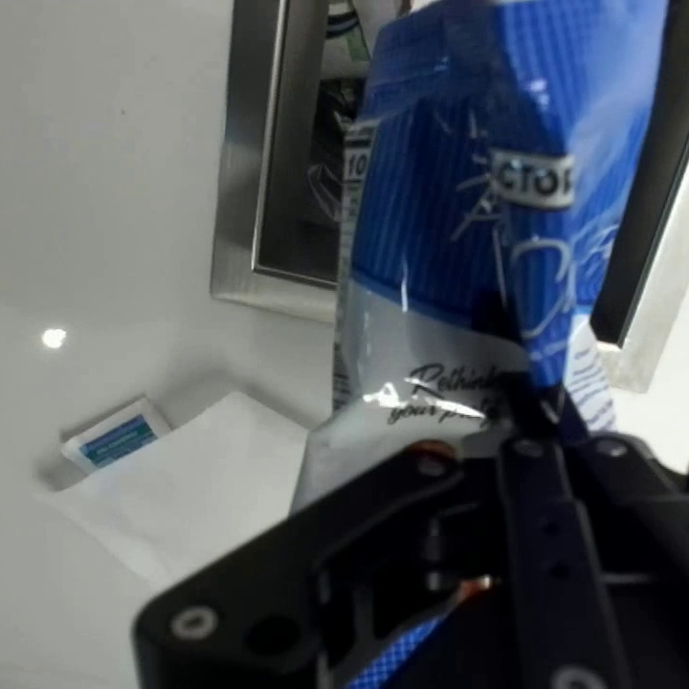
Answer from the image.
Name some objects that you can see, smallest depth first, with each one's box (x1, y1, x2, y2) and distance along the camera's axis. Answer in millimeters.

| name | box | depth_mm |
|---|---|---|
| small white blue packet | [61, 396, 170, 474] | 319 |
| white paper napkin | [41, 392, 306, 589] | 326 |

